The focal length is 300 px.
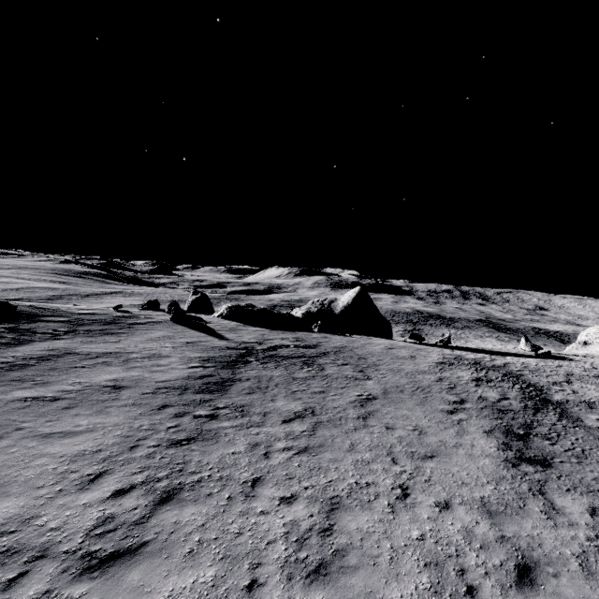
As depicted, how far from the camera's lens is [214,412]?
12.0 meters

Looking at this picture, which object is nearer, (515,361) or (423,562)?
(423,562)

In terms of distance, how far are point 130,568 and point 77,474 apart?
3.61 metres

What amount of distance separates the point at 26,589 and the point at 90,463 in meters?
3.53

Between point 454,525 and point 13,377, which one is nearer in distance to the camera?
point 454,525

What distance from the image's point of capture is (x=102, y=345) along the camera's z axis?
18.7 m

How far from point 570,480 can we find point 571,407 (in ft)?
28.4

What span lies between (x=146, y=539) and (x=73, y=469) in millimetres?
3538

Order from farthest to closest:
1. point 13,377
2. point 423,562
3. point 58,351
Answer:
1. point 58,351
2. point 13,377
3. point 423,562

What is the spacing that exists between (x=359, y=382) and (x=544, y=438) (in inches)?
320

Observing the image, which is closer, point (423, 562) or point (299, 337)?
point (423, 562)

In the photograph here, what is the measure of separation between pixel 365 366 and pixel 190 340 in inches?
497

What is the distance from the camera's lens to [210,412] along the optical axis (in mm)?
11977

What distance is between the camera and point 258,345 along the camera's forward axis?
22500 millimetres

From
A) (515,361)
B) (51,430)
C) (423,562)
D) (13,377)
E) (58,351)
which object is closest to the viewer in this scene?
(423,562)

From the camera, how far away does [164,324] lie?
84.4 feet

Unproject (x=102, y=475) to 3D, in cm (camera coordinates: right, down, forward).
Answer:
(-524, 469, 796)

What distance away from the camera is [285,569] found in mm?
5805

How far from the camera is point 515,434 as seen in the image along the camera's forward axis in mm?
12227

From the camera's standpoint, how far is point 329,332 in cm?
3447

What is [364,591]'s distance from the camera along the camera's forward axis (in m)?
5.50

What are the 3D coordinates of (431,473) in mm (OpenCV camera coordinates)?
(4080, 5349, 9227)

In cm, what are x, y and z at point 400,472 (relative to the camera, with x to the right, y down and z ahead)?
(307, 527, 915)
